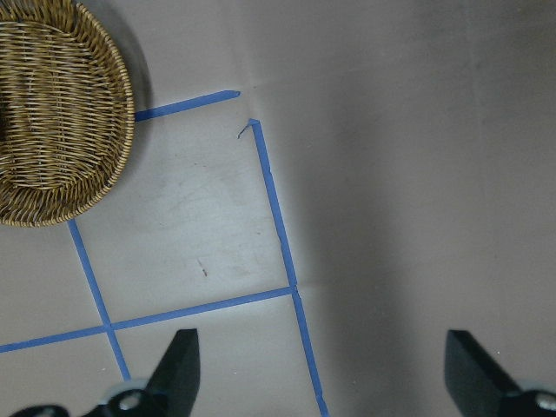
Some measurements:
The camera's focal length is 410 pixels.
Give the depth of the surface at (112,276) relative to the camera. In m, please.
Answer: 0.484
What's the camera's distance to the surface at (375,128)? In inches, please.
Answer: 17.2
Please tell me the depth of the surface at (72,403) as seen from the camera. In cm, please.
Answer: 53.0
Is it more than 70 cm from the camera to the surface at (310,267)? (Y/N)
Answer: N
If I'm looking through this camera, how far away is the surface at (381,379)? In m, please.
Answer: 0.511
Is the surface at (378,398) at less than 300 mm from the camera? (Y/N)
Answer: N
